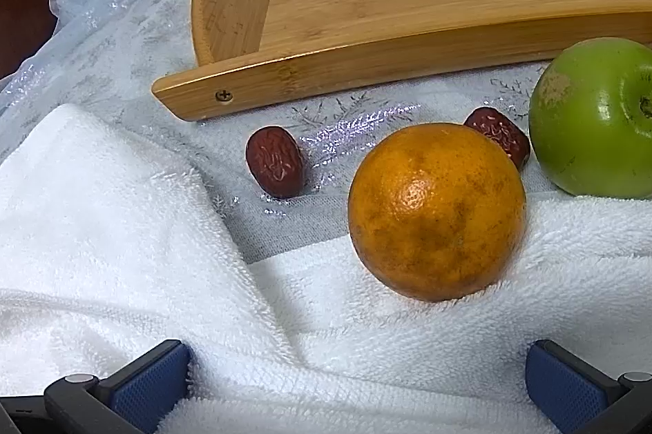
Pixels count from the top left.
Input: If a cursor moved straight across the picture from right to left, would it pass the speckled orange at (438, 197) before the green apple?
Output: no
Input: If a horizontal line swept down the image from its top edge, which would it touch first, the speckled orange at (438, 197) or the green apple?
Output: the green apple
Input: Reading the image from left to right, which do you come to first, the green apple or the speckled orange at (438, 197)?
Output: the speckled orange
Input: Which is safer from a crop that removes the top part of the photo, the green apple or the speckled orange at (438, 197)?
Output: the speckled orange
